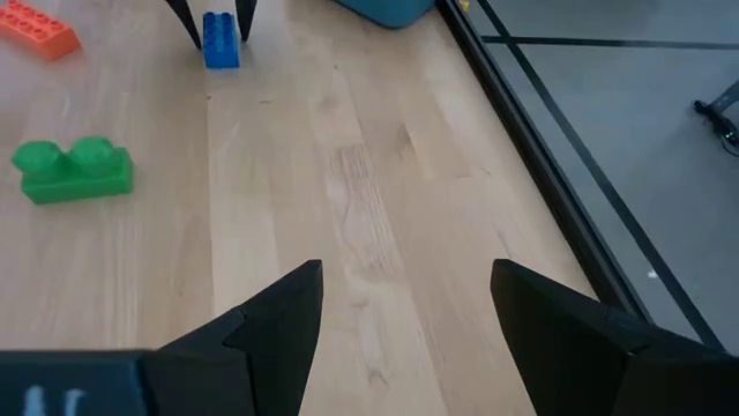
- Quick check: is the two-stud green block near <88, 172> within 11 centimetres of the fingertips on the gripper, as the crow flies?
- No
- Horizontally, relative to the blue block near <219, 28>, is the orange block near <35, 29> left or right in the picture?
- Left
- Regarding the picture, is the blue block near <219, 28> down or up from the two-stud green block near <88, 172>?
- Up
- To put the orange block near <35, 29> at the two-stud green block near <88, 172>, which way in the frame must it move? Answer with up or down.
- Down
